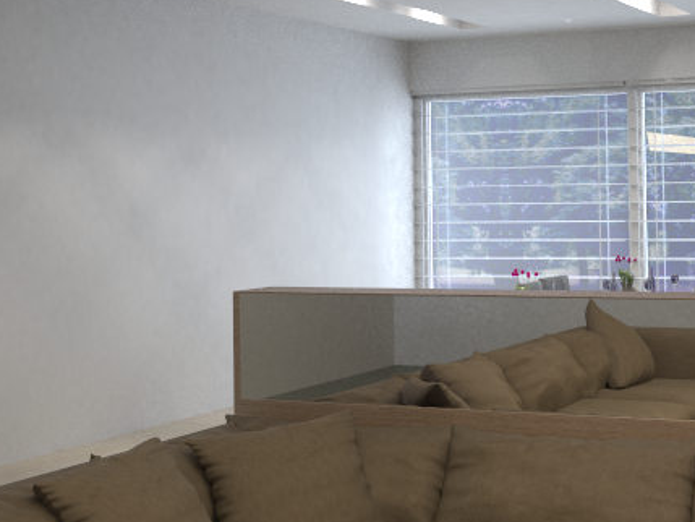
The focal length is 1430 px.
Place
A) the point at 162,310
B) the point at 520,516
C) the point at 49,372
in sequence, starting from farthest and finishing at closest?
the point at 162,310
the point at 49,372
the point at 520,516

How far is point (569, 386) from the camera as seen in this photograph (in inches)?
154

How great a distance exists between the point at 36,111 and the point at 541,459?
4.52m

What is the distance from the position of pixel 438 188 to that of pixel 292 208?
1985mm

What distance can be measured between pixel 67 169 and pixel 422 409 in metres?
4.03

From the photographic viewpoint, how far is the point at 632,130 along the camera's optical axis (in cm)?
1048

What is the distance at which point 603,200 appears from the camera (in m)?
10.7

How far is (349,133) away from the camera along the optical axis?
1038cm

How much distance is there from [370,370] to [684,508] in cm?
108

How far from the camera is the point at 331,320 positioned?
13.9ft

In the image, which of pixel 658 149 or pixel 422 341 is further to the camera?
pixel 658 149

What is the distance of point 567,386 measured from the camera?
3.91 m

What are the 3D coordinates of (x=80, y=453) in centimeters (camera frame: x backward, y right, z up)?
(-758, -135, -97)

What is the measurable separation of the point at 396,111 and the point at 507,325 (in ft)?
23.6

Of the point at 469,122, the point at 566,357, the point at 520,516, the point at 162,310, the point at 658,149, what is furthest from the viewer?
the point at 469,122

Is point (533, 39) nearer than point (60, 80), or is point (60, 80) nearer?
point (60, 80)

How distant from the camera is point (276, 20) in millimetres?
9480

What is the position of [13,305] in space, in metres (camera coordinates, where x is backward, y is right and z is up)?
(-7.34, -1.65, -0.21)

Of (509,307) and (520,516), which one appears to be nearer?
(520,516)

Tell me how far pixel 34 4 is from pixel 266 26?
2236mm

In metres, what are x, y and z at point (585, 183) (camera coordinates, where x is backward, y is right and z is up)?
(-10.66, 1.79, 0.58)

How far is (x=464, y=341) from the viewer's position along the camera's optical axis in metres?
4.05

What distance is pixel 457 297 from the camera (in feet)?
13.3
